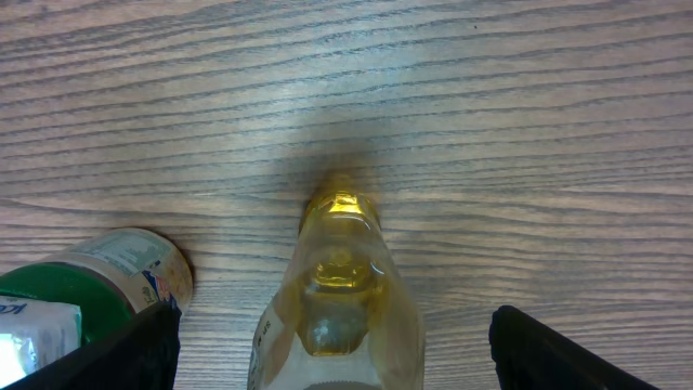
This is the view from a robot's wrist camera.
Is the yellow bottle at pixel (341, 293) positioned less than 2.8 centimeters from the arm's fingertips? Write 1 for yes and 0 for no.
1

